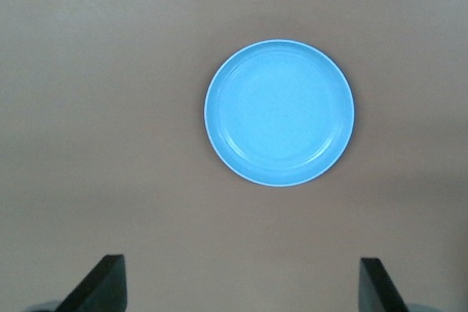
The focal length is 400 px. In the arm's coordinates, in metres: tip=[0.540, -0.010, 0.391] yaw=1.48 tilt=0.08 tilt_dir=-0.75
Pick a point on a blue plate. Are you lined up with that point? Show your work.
Blue plate: at (279, 114)
Where the gripper would land: (274, 117)
Gap right in the image ≈ 0.007 m
Gap up in the image ≈ 0.004 m
Image right, in the arm's axes = (cos(yaw), sin(yaw)) = (cos(1.48), sin(1.48)) = (0.091, 0.996)
Image up, in the arm's axes = (-sin(yaw), cos(yaw)) = (-0.996, 0.091)
Move = gap right * image right + gap up * image up = 0.007 * (0.091, 0.996) + 0.004 * (-0.996, 0.091) = (-0.003, 0.007) m
New position = tip + move = (0.540, -0.010) + (-0.003, 0.007) = (0.537, -0.003) m
Length of the move = sqrt((-0.003)^2 + 0.007^2) = 0.008 m
Lined up (within 0.02 m)? 0.008 < 0.02, so yes
